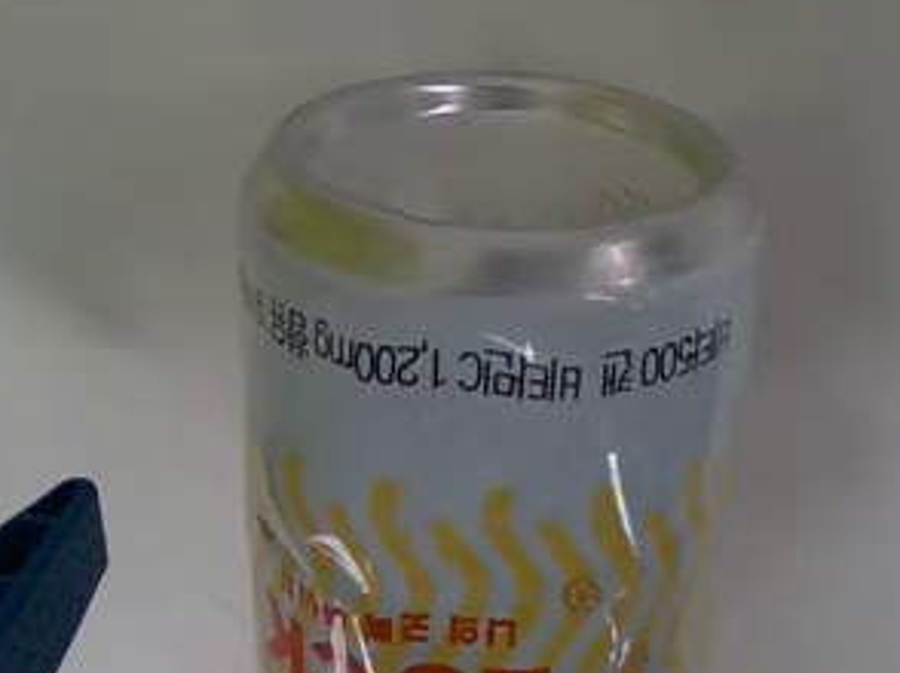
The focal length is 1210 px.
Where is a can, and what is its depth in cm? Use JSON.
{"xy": [494, 613], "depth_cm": 11.0}
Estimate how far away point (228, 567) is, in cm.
17.8
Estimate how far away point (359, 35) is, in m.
0.146
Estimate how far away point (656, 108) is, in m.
0.142
